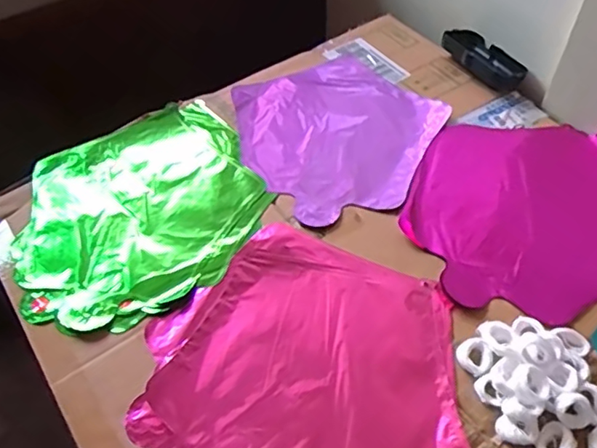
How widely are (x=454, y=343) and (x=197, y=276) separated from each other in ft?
0.76

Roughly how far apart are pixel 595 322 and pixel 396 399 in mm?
184

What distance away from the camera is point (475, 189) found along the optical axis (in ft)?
1.90

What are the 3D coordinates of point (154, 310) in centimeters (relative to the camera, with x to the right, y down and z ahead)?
(-12.7, 7.6, 49.2)

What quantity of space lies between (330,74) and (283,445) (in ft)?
1.51

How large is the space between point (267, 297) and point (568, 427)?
25.1cm

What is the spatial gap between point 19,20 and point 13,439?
2.407 ft

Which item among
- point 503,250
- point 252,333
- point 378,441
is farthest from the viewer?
point 503,250

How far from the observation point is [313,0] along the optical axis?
3.791ft

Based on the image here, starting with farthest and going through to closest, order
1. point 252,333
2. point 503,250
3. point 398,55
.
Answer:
point 398,55 > point 503,250 > point 252,333

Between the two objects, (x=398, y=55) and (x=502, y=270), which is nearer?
(x=502, y=270)

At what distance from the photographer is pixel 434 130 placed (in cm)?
62.2

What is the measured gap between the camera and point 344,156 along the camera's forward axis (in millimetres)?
612

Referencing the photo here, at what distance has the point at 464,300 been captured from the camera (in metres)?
0.50

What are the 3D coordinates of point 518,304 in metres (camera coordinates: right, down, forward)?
(0.191, 0.070, 0.496)

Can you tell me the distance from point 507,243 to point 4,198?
51.6 cm

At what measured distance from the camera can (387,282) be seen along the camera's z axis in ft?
1.65

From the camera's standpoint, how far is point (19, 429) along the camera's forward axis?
1.03 metres

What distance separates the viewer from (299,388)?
1.470 ft

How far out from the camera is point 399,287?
498 mm

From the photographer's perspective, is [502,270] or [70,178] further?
[70,178]

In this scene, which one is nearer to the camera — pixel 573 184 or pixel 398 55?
pixel 573 184

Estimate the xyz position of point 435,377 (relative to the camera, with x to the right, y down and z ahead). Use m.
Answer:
(0.108, 0.121, 0.448)
